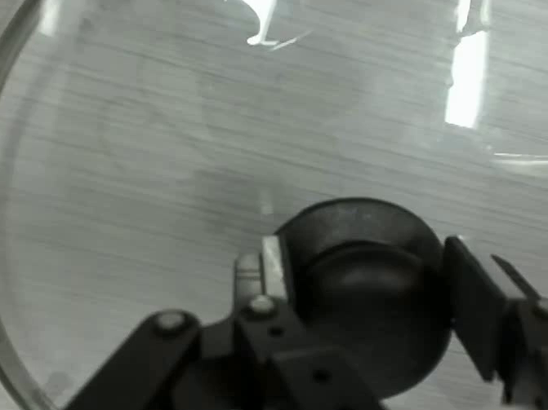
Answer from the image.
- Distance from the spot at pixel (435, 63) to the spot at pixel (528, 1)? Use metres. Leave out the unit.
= 0.037
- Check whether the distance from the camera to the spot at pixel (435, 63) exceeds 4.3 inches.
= yes
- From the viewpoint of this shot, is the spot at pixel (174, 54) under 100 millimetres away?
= no
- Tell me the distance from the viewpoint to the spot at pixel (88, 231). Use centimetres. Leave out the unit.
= 22.5
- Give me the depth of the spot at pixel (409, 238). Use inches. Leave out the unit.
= 6.5
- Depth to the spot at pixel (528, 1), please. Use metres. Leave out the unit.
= 0.208
